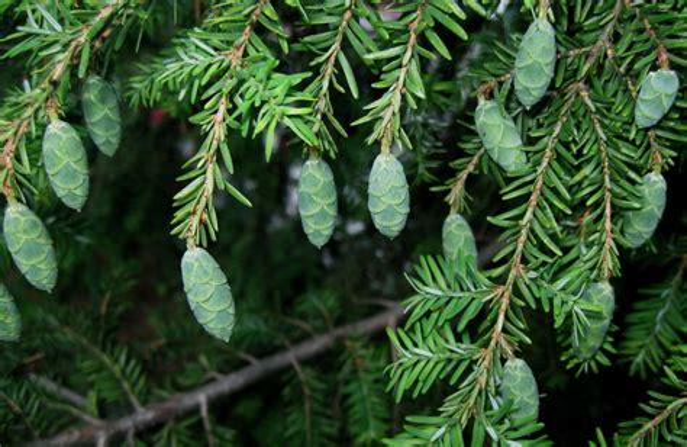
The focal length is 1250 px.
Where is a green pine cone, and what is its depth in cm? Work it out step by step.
Location: (207, 292)
Edges: (192, 248), (226, 340)
Apparent size = sqrt((226 - 192)^2 + (340 - 248)^2) = 98 px
True size: about 2.0 cm
Depth = focal length * true size / apparent size = 1250 * 2.0 / 98 = 25.5 cm
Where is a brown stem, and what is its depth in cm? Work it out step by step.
Location: (606, 189)
Edges: (584, 84), (610, 276)
Apparent size = sqrt((610 - 584)^2 + (276 - 84)^2) = 194 px
True size: about 4.2 cm
Depth = focal length * true size / apparent size = 1250 * 4.2 / 194 = 27.1 cm
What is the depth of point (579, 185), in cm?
28.5
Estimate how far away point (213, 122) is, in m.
0.261
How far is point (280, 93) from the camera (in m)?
0.257
